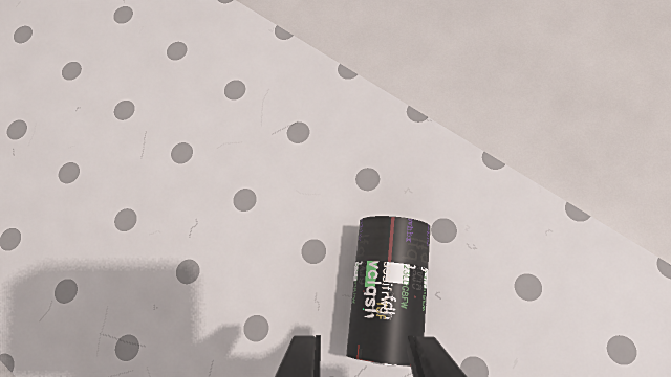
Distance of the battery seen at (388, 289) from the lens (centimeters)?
I'd say 19.4 centimeters.
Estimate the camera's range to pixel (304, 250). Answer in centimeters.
About 23.6 centimeters.
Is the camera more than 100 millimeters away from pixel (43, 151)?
yes
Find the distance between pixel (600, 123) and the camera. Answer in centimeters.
Its depth is about 23.9 centimeters.
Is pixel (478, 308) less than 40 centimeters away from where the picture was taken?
yes
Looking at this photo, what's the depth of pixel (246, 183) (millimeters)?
It's roughly 249 millimeters from the lens.
